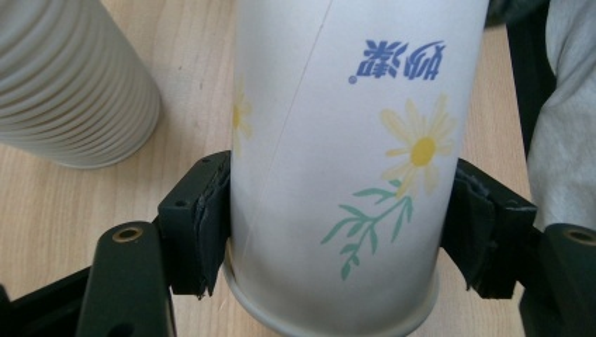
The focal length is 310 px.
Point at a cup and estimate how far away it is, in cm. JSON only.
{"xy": [338, 141], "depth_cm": 6.3}
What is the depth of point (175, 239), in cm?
7.0
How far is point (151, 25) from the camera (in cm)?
19.0
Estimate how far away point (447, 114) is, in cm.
6.5
